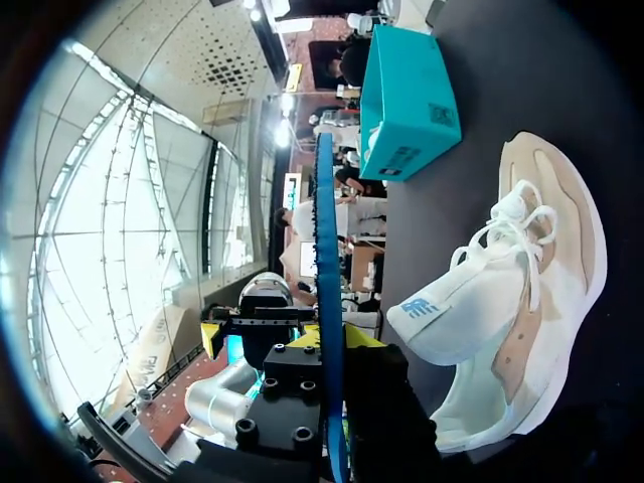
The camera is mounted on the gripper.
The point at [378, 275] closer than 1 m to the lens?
no
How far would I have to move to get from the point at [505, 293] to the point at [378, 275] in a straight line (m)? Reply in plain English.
Straight-line distance, the point at [505, 293] to the point at [378, 275]: 2.50 m.
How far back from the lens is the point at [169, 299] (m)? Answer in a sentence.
The distance between the lens and the point at [169, 299] is 3.65 m.
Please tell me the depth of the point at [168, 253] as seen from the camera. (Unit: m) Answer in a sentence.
In this image, the depth of the point at [168, 253] is roughly 3.81 m.
